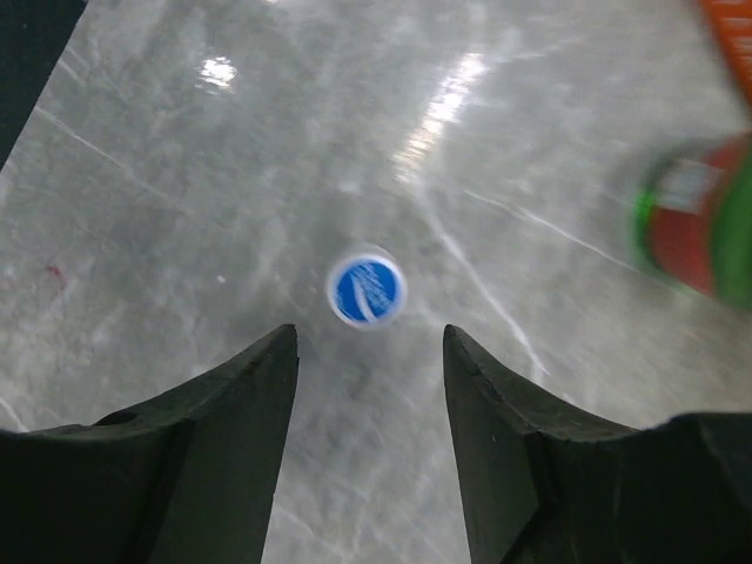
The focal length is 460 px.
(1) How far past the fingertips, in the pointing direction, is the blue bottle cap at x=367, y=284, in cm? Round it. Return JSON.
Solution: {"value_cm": 3}
